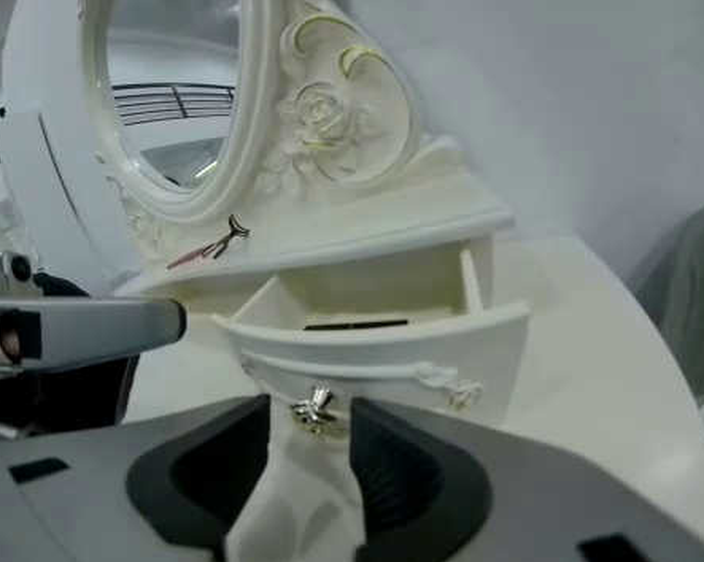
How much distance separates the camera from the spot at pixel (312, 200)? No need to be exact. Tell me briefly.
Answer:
Maybe 11 in.
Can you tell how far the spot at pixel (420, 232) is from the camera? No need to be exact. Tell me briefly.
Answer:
Approximately 5 in.
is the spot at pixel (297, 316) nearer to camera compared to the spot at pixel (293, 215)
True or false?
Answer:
true
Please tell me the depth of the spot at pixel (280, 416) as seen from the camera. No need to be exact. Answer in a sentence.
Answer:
I'd say 6 in.
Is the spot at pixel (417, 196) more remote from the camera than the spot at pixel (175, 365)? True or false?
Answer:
false
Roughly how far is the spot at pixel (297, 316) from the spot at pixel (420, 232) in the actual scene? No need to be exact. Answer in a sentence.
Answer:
I'd say 5 in.
